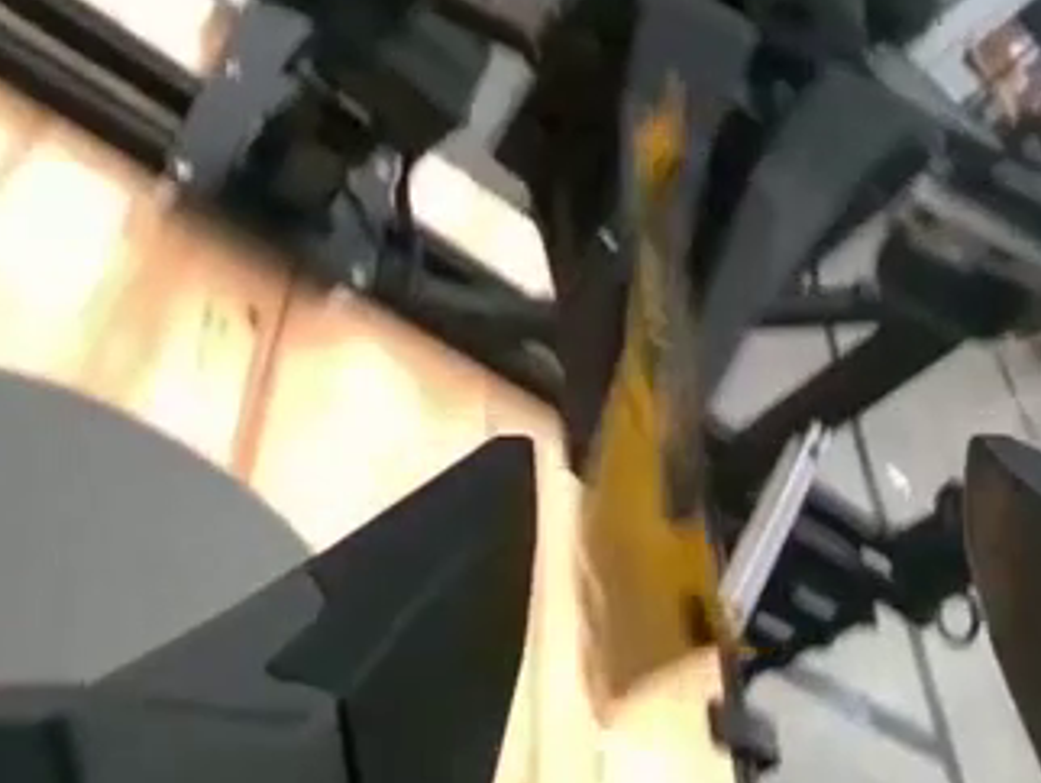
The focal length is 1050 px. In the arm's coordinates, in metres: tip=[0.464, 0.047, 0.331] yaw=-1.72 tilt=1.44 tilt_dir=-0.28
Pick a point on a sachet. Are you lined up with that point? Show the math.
Sachet: at (651, 393)
Going straight down, the gripper lands at: (658, 568)
Error right in the picture ≈ -0.006 m
Error up in the picture ≈ 0.020 m
Picture right, in the arm's axes = (cos(yaw), sin(yaw)) = (cos(-1.72), sin(-1.72)) = (-0.149, -0.989)
Picture up, in the arm's axes = (-sin(yaw), cos(yaw)) = (0.989, -0.149)
Move = error right × picture right + error up × picture up = -0.006 × (-0.149, -0.989) + 0.020 × (0.989, -0.149) = (0.021, 0.003) m
Target = tip + move = (0.464, 0.047) + (0.021, 0.003) = (0.485, 0.050) m
Distance to move = √(0.021² + 0.003²) = 0.021 m
Lined up (within 0.02 m)? 0.021 ≥ 0.02, so no
